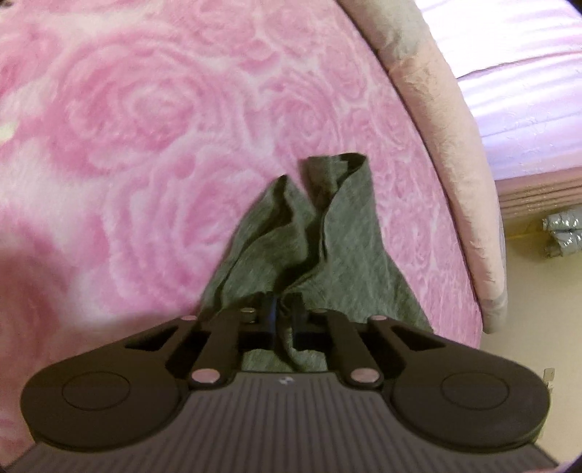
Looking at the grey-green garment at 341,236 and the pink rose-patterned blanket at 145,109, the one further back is the grey-green garment.
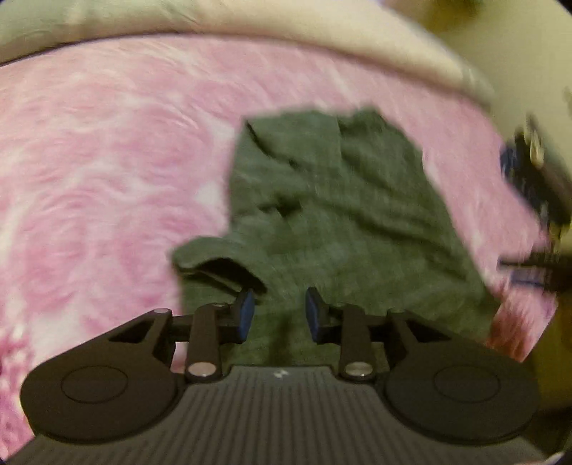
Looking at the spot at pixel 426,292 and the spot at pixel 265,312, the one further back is the spot at pixel 426,292.
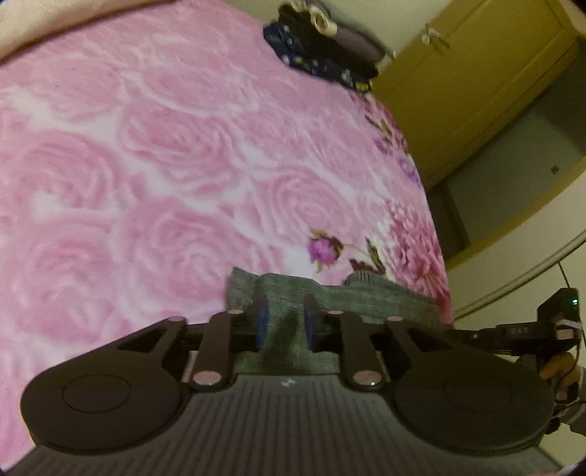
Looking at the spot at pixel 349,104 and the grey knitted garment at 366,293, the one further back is the spot at pixel 349,104.
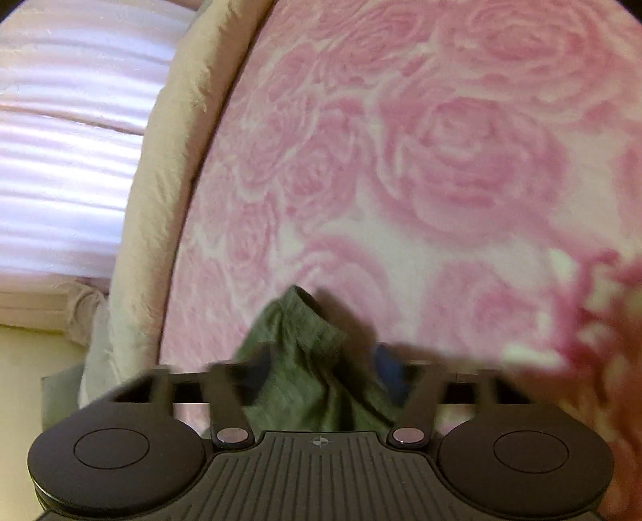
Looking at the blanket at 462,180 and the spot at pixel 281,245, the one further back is the spot at pixel 281,245.
